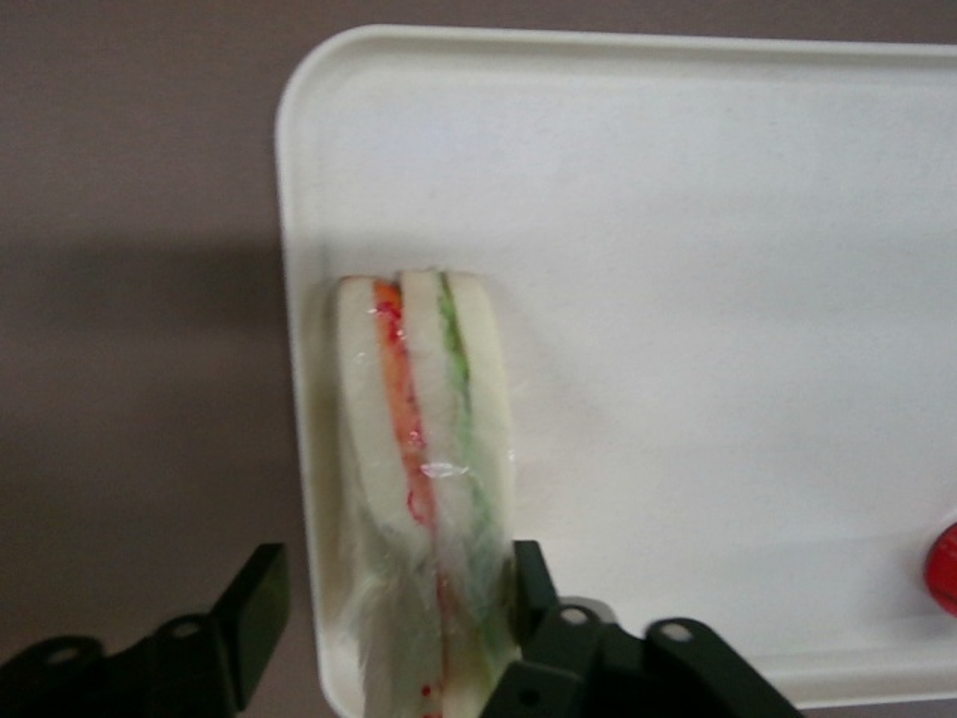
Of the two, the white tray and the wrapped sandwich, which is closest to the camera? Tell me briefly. Closer: the wrapped sandwich
